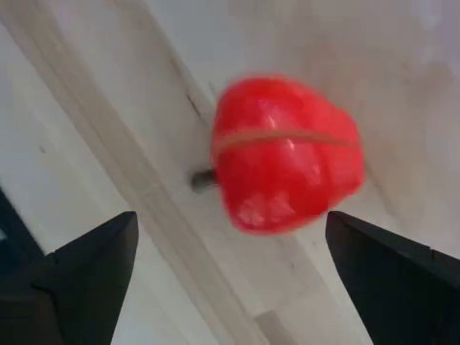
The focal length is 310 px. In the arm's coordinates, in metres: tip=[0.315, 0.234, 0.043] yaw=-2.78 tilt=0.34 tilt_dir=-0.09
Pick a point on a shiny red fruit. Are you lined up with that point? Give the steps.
Shiny red fruit: at (286, 149)
Spot straight below the gripper: (241, 225)
Offset right in the image ≈ 0.014 m
Offset up in the image ≈ 0.028 m
Image right, in the arm's axes = (cos(yaw), sin(yaw)) = (cos(-2.78), sin(-2.78)) = (-0.935, -0.354)
Image up, in the arm's axes = (-sin(yaw), cos(yaw)) = (0.354, -0.935)
Move = offset right * image right + offset up * image up = 0.014 * (-0.935, -0.354) + 0.028 * (0.354, -0.935) = (-0.003, -0.031) m
Target = tip + move = (0.315, 0.234) + (-0.003, -0.031) = (0.312, 0.203) m
Distance to move = sqrt((-0.003)^2 + (-0.031)^2) = 0.031 m
Lined up (within 0.02 m)? 0.031 >= 0.02, so no
